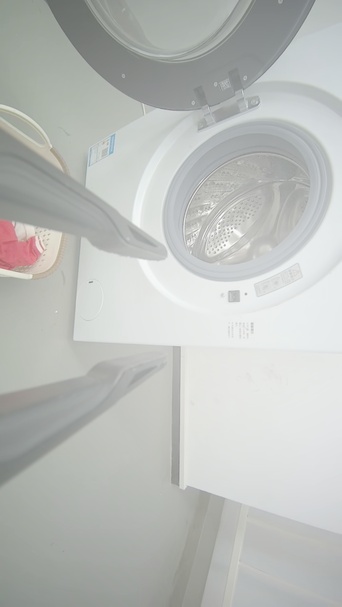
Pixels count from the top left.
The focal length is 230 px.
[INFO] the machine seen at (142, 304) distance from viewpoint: 53.7 centimetres.
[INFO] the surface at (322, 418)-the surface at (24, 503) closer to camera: The surface at (24, 503).
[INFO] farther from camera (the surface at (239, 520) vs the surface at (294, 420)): The surface at (239, 520).
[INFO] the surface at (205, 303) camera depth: 47.3 centimetres.
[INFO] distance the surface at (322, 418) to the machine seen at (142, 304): 77.0 centimetres.
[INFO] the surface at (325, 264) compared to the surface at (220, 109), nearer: The surface at (325, 264).
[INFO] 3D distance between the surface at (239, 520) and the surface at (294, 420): 90.4 centimetres.
